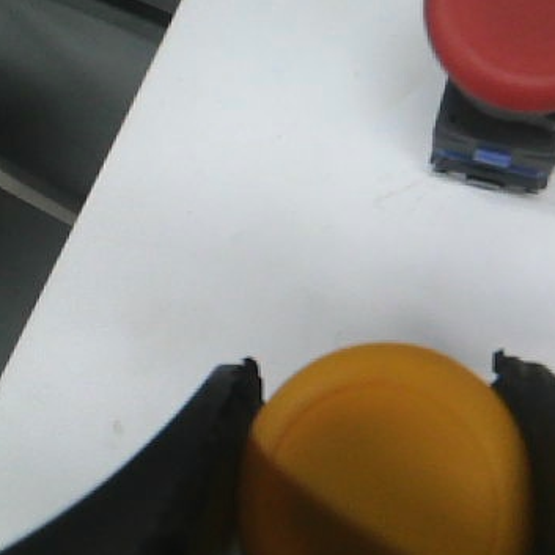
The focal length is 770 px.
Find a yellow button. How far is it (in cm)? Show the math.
Location: (384, 477)
Edges: (239, 497), (529, 497)
Size in the image = 529 - 239 = 290 px
Physical size ≈ 3.8 cm
Depth = focal length × physical size / size in the image = 770 × 3.8 / 290 = 10.1 cm
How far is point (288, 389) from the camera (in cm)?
10.8
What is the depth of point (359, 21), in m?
0.21
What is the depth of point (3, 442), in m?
0.21
